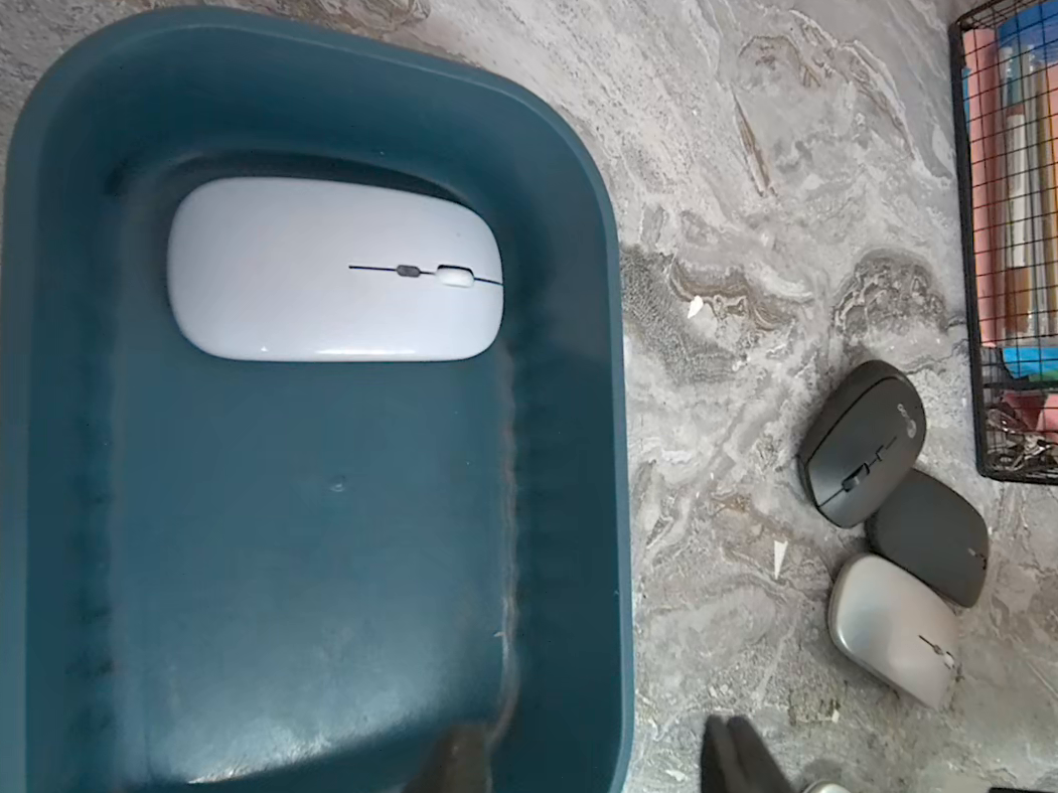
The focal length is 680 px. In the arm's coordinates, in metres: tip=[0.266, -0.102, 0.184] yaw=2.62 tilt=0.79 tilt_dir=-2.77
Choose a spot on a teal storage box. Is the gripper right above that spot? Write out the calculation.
Teal storage box: pixel (315, 535)
Going straight down, the gripper lands at: (335, 563)
Error right in the image: about -0.008 m
Error up in the image: about 0.009 m
Image right, in the arm's axes = (cos(yaw), sin(yaw)) = (cos(2.62), sin(2.62)) = (-0.867, 0.498)
Image up, in the arm's axes = (-sin(yaw), cos(yaw)) = (-0.498, -0.867)
Move = error right * image right + error up * image up = -0.008 * (-0.867, 0.498) + 0.009 * (-0.498, -0.867) = (0.002, -0.012) m
Goal = tip + move = (0.266, -0.102) + (0.002, -0.012) = (0.268, -0.114) m
Length of the move = sqrt(0.002^2 + (-0.012)^2) = 0.012 m
Lined up (within 0.02 m)? 0.012 < 0.02, so yes
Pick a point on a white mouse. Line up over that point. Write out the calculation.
White mouse: pixel (333, 272)
Going straight down, the gripper lands at: (335, 563)
Error right in the image: about -0.010 m
Error up in the image: about 0.092 m
Image right, in the arm's axes = (cos(yaw), sin(yaw)) = (cos(2.62), sin(2.62)) = (-0.867, 0.498)
Image up, in the arm's axes = (-sin(yaw), cos(yaw)) = (-0.498, -0.867)
Move = error right * image right + error up * image up = -0.010 * (-0.867, 0.498) + 0.092 * (-0.498, -0.867) = (-0.037, -0.085) m
Goal = tip + move = (0.266, -0.102) + (-0.037, -0.085) = (0.229, -0.187) m
Length of the move = sqrt((-0.037)^2 + (-0.085)^2) = 0.093 m
Already lined up (within 0.02 m)? 0.093 >= 0.02, so no
